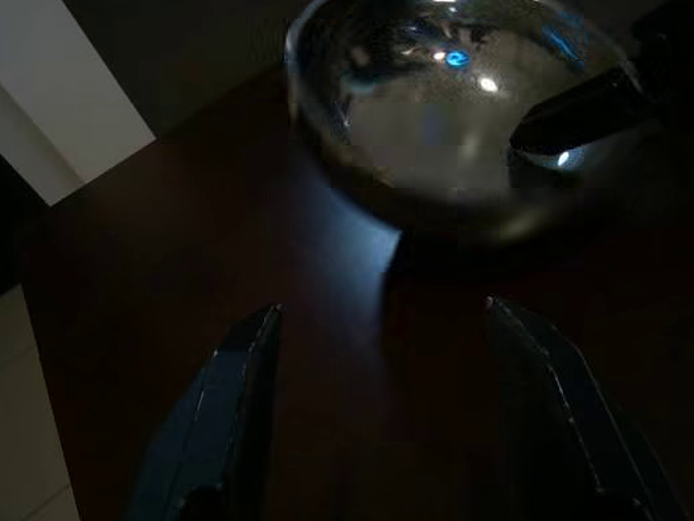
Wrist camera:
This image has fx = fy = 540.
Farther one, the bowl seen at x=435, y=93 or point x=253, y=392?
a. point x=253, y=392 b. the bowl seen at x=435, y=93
b
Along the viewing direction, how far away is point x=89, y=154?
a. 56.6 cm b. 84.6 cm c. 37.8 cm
b
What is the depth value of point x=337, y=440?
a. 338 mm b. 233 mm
b
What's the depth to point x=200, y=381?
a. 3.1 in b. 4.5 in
a
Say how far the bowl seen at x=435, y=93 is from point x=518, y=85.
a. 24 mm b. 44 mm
b
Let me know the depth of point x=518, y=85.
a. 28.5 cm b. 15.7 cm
a
